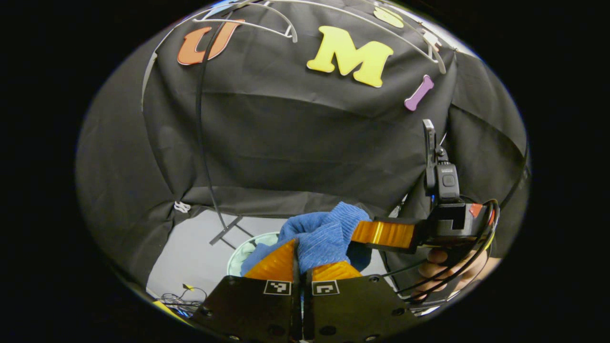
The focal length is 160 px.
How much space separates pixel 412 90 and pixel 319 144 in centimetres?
57.7

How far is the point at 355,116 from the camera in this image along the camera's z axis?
584 millimetres

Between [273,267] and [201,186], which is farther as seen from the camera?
[201,186]

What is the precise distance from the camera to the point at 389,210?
3.177 ft

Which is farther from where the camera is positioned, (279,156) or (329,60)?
(279,156)

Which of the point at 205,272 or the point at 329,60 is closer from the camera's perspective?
the point at 329,60

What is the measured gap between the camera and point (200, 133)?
0.410 meters

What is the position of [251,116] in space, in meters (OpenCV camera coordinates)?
(-0.217, -0.274, 0.573)

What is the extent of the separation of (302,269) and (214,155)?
0.781 metres

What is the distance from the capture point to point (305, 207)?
0.921 m

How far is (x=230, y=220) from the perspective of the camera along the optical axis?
0.950 m

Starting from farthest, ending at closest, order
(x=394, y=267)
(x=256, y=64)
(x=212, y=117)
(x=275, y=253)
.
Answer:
1. (x=394, y=267)
2. (x=212, y=117)
3. (x=256, y=64)
4. (x=275, y=253)

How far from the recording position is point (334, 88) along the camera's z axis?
1.682ft

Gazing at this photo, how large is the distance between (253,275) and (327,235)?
7.3 centimetres

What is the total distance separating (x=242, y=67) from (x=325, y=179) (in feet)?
2.432

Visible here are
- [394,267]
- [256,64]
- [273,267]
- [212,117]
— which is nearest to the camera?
[273,267]

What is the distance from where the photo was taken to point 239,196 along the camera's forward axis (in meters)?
0.918

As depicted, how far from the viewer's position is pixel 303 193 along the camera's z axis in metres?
0.894

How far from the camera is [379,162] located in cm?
77.0

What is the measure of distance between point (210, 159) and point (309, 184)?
1.856ft

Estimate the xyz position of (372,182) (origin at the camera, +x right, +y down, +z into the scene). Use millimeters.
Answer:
(426, 59, 866)

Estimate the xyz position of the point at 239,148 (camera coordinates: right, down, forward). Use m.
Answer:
(-0.307, -0.138, 0.674)

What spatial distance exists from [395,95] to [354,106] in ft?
0.734
